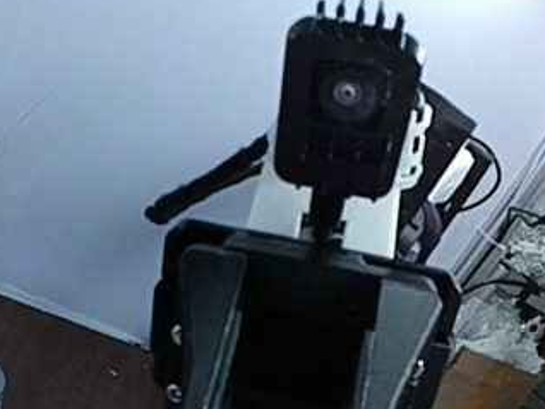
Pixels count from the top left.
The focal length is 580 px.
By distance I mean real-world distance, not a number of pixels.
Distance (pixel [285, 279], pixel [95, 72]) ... 55.4cm
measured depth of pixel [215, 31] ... 64.7cm
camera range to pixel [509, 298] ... 80.3cm
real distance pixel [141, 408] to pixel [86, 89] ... 38.4cm
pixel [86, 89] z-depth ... 65.8cm
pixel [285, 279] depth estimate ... 17.3cm
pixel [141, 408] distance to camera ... 63.5cm
